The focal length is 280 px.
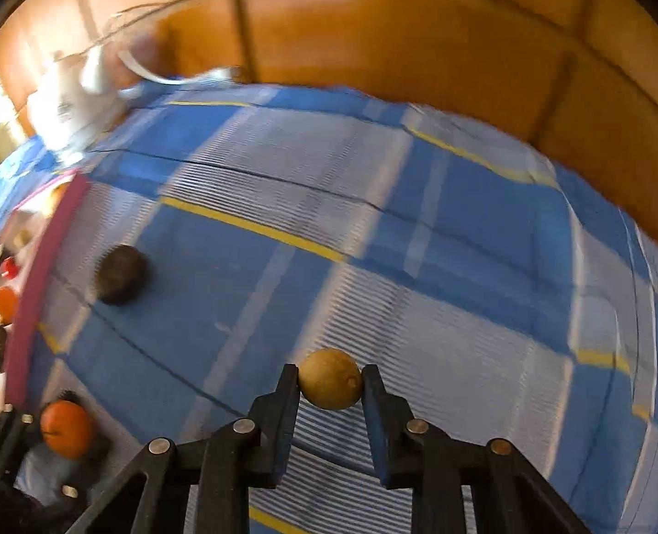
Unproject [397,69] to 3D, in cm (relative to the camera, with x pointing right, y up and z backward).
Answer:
(7.9, 23.6, -26.7)

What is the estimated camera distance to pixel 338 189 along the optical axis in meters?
0.20

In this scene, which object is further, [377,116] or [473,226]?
[377,116]

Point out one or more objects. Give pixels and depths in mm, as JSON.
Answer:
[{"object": "small tan round fruit", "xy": [331, 379], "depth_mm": 101}]

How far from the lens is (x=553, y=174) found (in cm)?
22.7

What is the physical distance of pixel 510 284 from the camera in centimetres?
16.4

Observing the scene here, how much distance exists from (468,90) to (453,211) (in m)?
0.19

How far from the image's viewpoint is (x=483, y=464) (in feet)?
0.19

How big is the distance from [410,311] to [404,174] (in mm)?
117

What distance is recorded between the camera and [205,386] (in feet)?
0.45

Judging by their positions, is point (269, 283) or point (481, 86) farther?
point (481, 86)

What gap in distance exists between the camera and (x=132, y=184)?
22.4cm

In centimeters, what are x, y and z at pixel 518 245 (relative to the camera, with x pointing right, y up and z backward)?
(14.3, 2.0, -18.0)

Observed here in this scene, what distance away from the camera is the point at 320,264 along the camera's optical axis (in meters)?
0.17

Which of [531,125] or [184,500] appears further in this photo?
[531,125]

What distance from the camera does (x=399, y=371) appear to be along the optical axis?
140mm

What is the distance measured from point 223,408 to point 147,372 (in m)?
0.06

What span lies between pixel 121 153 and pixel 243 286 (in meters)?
0.27
